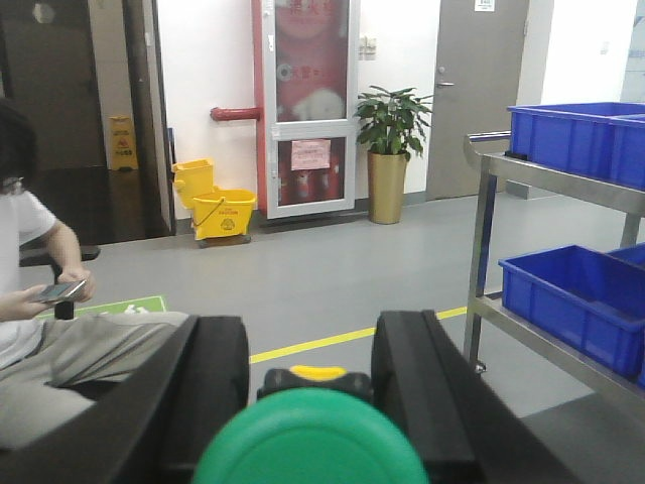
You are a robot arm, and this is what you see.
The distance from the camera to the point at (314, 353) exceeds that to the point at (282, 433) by 2.02 meters.
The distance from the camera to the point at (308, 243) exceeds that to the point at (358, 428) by 3.28 meters.
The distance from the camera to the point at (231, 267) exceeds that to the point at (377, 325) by 2.86 meters.
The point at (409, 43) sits 3.79 meters from the camera.
